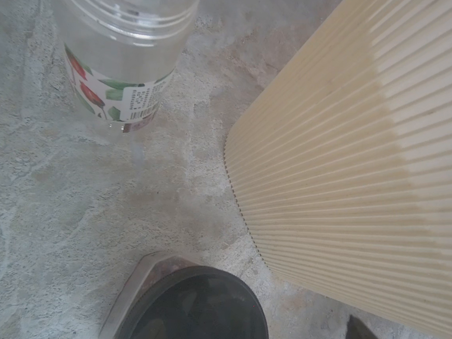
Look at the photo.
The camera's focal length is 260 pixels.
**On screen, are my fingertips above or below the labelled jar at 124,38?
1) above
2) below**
2) below

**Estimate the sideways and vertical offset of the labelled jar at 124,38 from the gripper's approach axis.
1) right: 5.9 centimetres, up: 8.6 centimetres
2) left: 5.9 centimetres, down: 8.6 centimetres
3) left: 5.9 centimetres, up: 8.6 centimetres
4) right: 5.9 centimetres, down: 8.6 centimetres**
3) left: 5.9 centimetres, up: 8.6 centimetres

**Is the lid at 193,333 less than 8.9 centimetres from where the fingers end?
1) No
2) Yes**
2) Yes

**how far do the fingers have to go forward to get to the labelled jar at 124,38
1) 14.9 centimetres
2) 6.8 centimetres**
2) 6.8 centimetres

